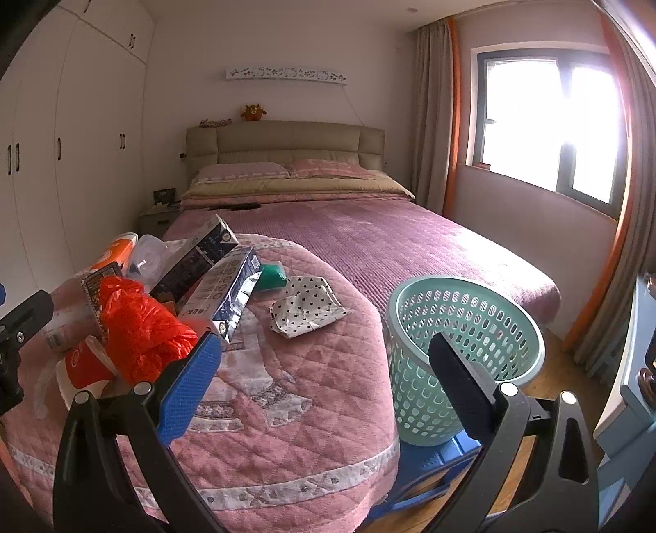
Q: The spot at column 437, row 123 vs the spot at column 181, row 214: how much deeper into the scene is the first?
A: around 0.62 m
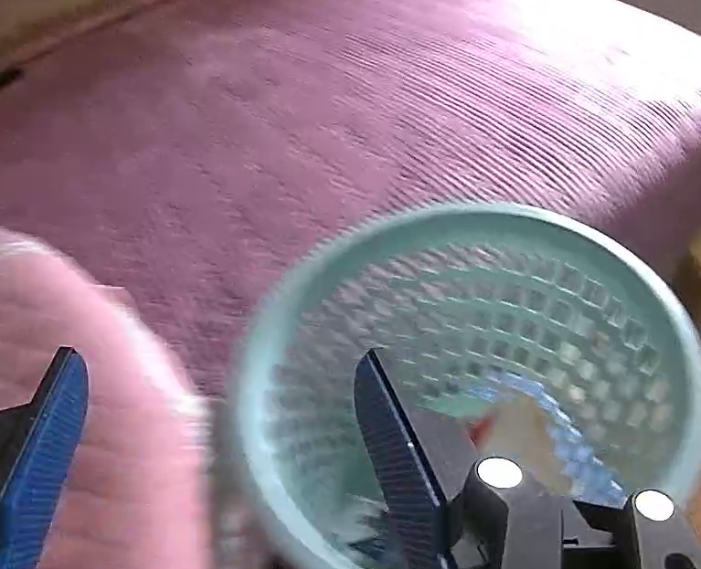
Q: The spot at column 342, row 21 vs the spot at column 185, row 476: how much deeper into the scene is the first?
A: around 0.85 m
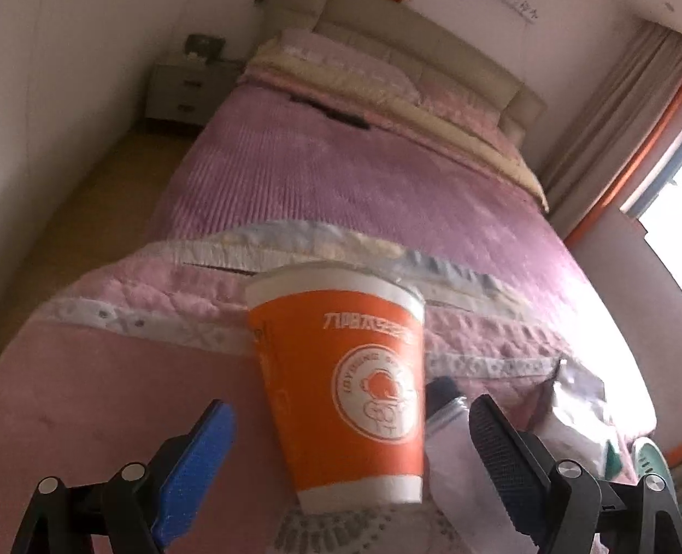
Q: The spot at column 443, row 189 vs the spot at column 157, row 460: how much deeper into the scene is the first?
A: around 1.05 m
